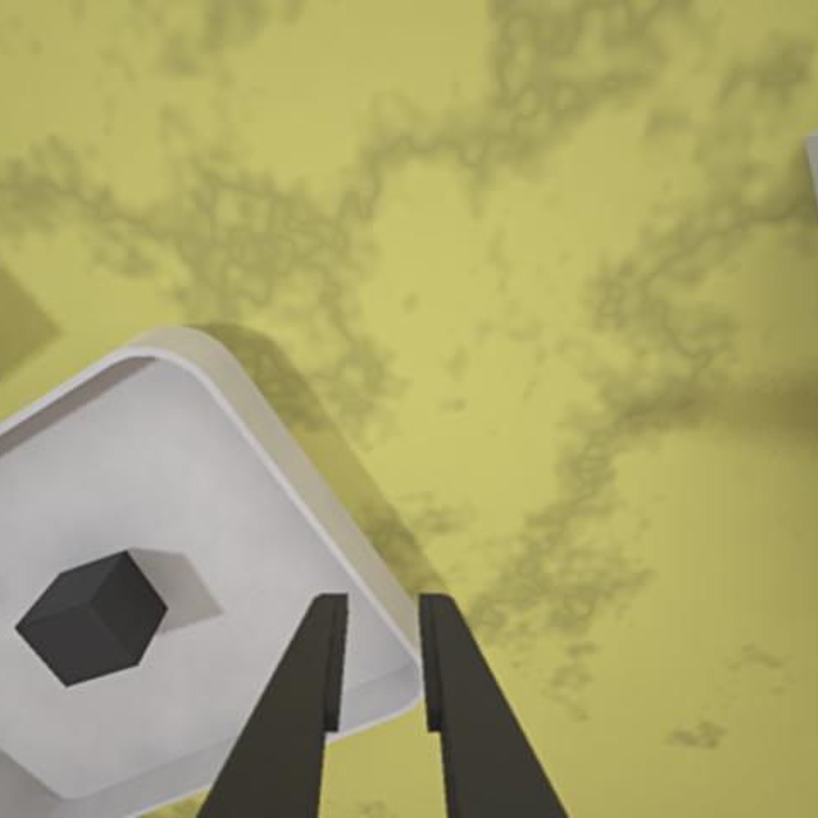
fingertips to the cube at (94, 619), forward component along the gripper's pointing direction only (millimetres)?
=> 56 millimetres or so.
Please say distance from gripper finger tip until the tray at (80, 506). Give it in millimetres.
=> 132 millimetres in a straight line.
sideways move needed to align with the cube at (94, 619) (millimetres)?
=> 85 millimetres left.
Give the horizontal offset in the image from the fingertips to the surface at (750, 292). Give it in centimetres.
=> For the surface at (750, 292): 9.8 centimetres right.
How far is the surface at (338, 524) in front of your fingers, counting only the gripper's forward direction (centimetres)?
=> Still 7.2 centimetres.
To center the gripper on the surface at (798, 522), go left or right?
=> I'd say right.
